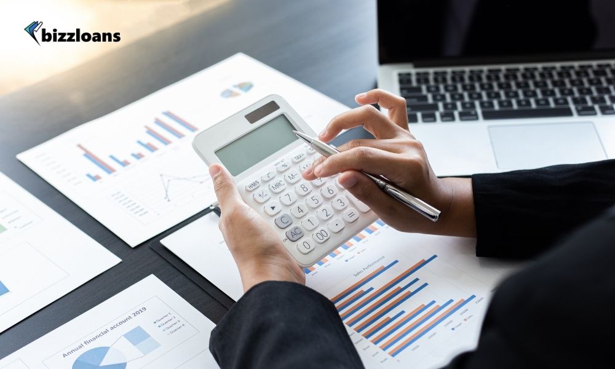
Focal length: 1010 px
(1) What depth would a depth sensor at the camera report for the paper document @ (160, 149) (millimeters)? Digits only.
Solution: 955
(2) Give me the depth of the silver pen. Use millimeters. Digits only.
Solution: 775
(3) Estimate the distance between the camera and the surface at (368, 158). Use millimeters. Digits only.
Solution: 762
